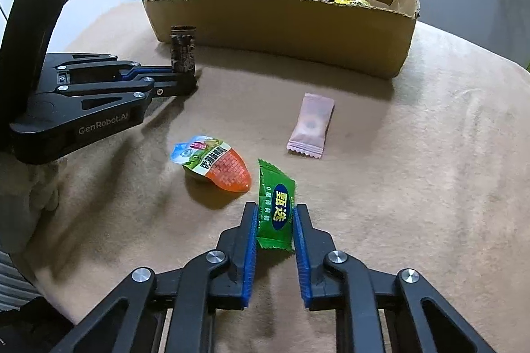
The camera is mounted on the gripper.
Does nudging the jelly cup on its left side, as the camera sees it, move it closer or farther, relative to the pink wafer packet near 311,126?
Answer: closer
Quick one: tapping the jelly cup to move it nearer the pink wafer packet near 311,126. left or right side, as seen in the image?
Answer: left
